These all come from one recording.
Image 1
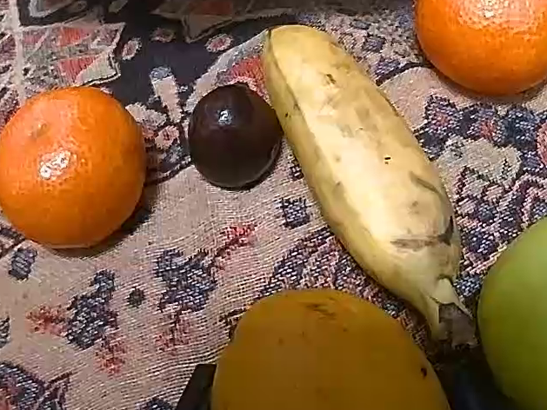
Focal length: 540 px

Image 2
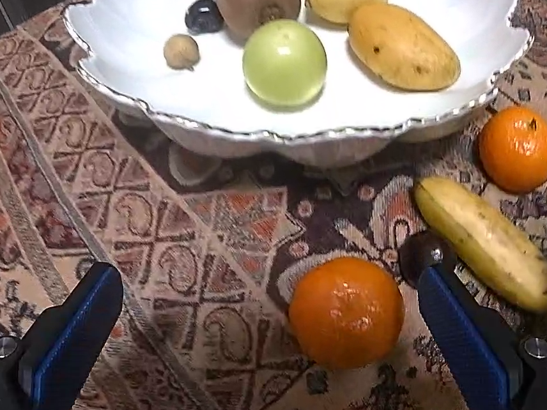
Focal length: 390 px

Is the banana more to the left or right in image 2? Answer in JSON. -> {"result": "right"}
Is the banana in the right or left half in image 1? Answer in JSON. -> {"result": "right"}
